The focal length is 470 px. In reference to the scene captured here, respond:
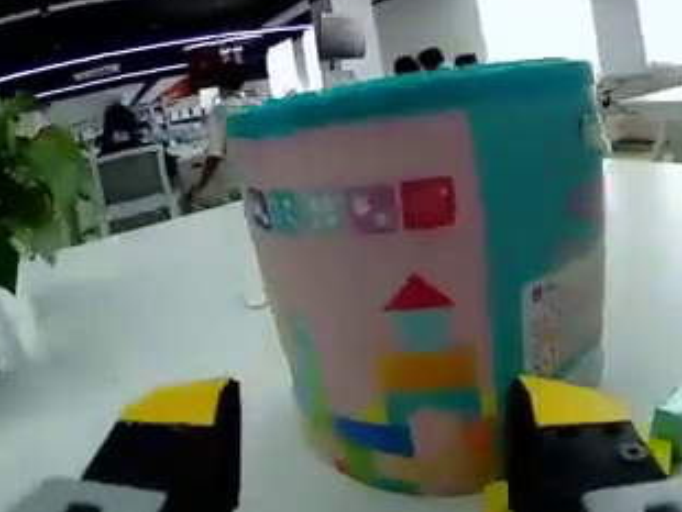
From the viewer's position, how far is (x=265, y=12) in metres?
5.822

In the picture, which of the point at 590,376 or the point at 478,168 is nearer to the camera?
the point at 478,168

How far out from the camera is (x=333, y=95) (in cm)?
15.4

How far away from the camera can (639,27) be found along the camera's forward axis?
11.656 ft

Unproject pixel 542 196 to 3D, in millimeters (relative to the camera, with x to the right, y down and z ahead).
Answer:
(75, -20, 160)

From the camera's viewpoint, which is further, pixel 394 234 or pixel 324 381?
pixel 324 381

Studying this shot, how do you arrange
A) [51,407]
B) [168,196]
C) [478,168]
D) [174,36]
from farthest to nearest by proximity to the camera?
[174,36]
[168,196]
[51,407]
[478,168]

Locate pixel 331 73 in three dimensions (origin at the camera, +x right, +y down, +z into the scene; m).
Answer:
(-0.087, -1.447, 3.495)

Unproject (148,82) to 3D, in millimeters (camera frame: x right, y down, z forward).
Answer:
(-2742, -2341, 5777)

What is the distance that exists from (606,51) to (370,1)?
336.1 centimetres

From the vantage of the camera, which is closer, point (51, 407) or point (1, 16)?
point (51, 407)

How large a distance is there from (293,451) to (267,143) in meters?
0.189

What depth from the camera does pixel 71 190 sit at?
442 mm

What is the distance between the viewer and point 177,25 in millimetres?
5605

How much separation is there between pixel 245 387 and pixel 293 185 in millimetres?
221

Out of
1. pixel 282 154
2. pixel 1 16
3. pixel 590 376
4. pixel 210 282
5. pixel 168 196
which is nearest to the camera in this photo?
pixel 282 154

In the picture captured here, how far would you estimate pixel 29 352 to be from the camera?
0.439 m

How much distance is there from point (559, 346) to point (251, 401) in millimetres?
224

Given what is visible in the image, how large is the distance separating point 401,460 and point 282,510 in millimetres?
73

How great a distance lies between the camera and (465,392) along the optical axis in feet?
0.608

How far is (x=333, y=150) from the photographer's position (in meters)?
0.162

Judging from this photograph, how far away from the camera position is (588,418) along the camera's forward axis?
0.246ft

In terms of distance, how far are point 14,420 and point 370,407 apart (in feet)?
1.074
